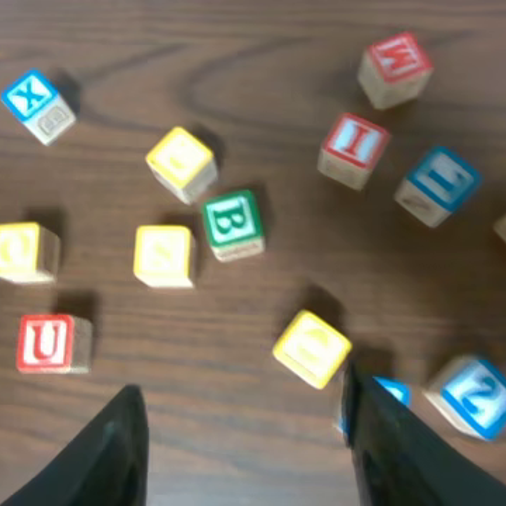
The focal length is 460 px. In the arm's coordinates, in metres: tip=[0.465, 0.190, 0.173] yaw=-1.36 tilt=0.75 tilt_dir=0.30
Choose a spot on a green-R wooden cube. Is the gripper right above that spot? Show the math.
Green-R wooden cube: pixel (232, 222)
Where the gripper would land: (259, 407)
Gap right in the image ~ -0.012 m
Gap up in the image ~ 0.101 m
Image right, in the arm's axes = (cos(yaw), sin(yaw)) = (cos(-1.36), sin(-1.36)) = (0.209, -0.978)
Image up, in the arm's axes = (-sin(yaw), cos(yaw)) = (0.978, 0.209)
Move = gap right * image right + gap up * image up = -0.012 * (0.209, -0.978) + 0.101 * (0.978, 0.209) = (0.096, 0.033) m
Target = tip + move = (0.465, 0.190) + (0.096, 0.033) = (0.561, 0.223) m
Distance to move = sqrt(0.096**2 + 0.033**2) = 0.102 m
Lined up (within 0.02 m)? 0.102 >= 0.02, so no
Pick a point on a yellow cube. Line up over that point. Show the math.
Yellow cube: pixel (314, 346)
Where the gripper would land: (259, 407)
Gap right in the image ~ 0.030 m
Gap up in the image ~ 0.031 m
Image right, in the arm's axes = (cos(yaw), sin(yaw)) = (cos(-1.36), sin(-1.36)) = (0.209, -0.978)
Image up, in the arm's axes = (-sin(yaw), cos(yaw)) = (0.978, 0.209)
Move = gap right * image right + gap up * image up = 0.030 * (0.209, -0.978) + 0.031 * (0.978, 0.209) = (0.037, -0.023) m
Target = tip + move = (0.465, 0.190) + (0.037, -0.023) = (0.502, 0.167) m
Distance to move = sqrt(0.037**2 + (-0.023)**2) = 0.044 m
Already lined up (within 0.02 m)? 0.044 >= 0.02, so no
